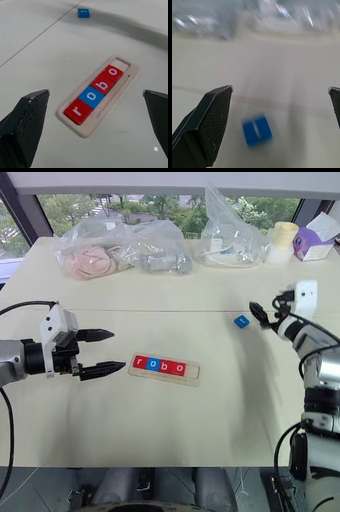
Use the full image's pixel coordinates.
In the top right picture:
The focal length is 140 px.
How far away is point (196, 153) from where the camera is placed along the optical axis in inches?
2.37

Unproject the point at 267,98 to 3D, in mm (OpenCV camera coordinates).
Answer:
(16, 20, 185)

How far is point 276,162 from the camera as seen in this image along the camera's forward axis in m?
0.13

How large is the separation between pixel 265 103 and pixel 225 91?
0.326 feet

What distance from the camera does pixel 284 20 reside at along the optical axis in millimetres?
265

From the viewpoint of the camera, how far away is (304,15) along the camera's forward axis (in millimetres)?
261

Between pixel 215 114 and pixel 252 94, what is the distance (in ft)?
0.41

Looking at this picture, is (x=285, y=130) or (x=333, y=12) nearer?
(x=285, y=130)

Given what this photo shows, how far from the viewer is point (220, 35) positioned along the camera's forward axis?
0.32 meters

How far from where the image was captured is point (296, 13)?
0.26m

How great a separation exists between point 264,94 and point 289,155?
8.3 centimetres

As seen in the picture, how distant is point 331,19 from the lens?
25.7cm

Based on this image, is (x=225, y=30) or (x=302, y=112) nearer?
(x=302, y=112)

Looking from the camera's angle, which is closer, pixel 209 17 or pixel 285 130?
pixel 285 130

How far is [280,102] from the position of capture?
0.18 m

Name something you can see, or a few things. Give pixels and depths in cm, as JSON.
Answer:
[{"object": "blue block", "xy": [257, 130], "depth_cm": 14.4}]

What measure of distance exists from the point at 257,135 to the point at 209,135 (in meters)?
0.08

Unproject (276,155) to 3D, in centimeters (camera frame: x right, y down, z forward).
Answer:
(2.0, 7.0, 13.3)
